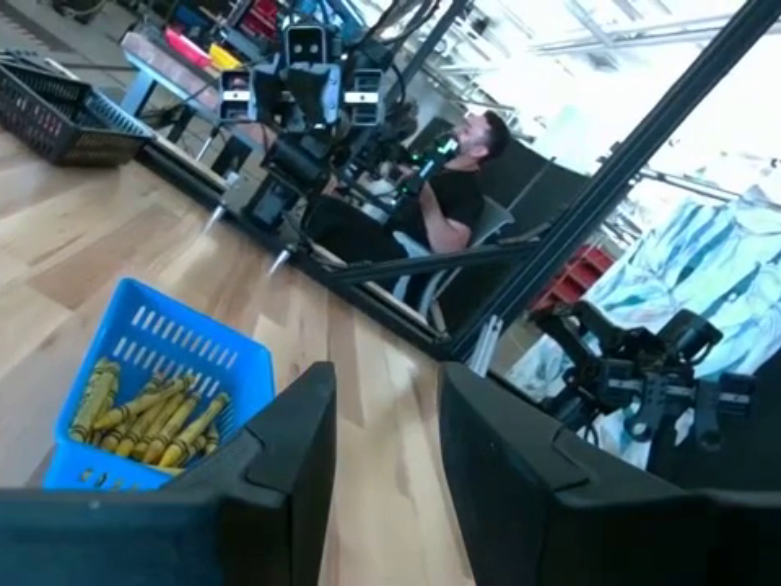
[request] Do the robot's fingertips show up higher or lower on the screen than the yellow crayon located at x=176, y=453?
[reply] higher
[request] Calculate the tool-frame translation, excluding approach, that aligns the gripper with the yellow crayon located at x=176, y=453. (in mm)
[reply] 109mm left and 134mm down
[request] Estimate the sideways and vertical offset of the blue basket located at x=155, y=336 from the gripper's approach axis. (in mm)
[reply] 139mm left and 91mm down
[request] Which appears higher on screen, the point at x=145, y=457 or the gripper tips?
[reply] the gripper tips
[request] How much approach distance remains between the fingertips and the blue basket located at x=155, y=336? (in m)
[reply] approximately 0.229m
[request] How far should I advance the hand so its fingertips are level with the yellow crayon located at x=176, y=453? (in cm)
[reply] approximately 15.9cm
